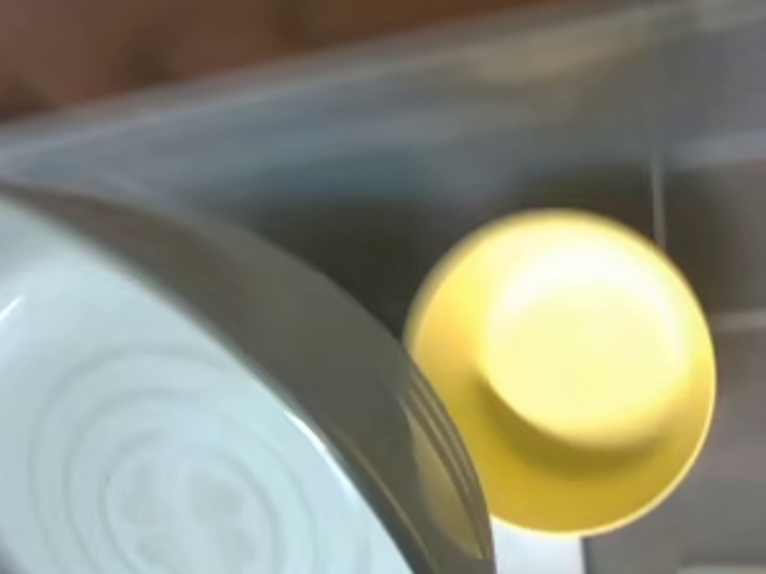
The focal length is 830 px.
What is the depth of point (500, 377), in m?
0.349
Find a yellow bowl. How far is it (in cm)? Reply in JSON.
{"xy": [554, 331], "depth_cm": 34.0}
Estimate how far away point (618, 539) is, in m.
0.360
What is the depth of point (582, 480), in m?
0.335
